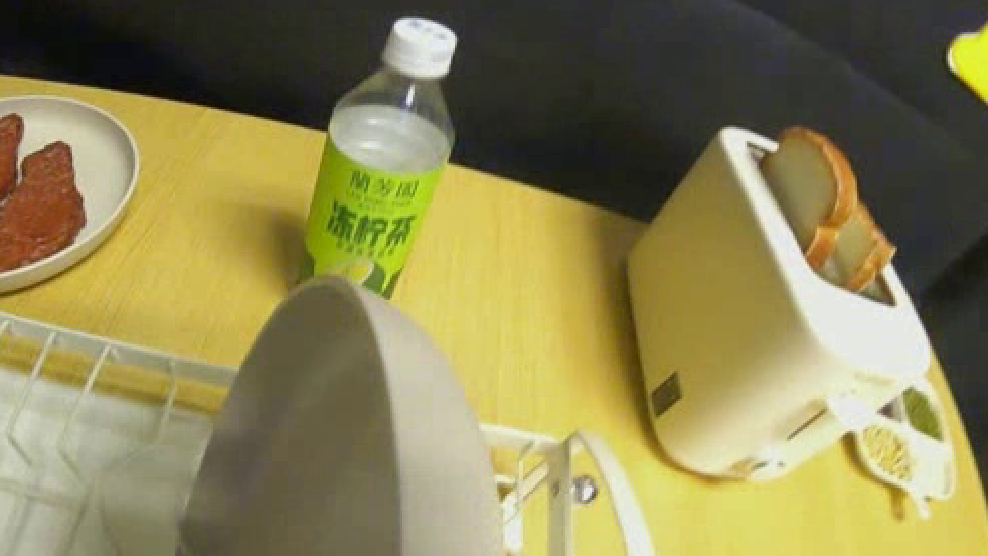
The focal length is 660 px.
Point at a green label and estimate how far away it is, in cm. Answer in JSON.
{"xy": [387, 166], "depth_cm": 29.6}
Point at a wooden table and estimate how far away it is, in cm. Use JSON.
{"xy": [542, 295], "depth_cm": 48.1}
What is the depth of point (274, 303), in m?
0.405
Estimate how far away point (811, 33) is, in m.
0.471
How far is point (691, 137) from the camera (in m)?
0.590
